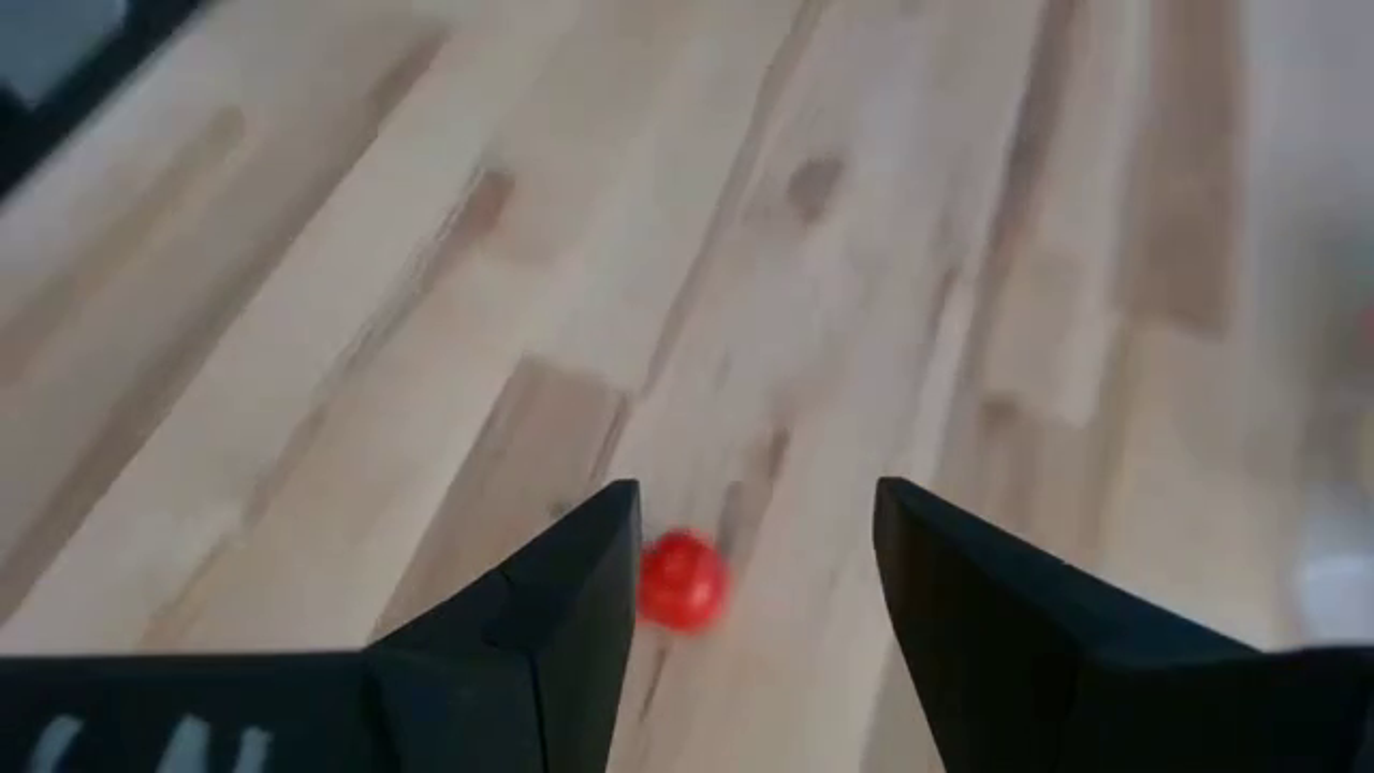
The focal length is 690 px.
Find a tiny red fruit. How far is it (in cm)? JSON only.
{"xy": [685, 580], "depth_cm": 18.7}
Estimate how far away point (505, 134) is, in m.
0.27
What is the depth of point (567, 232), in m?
0.25
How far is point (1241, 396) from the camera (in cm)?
24.4
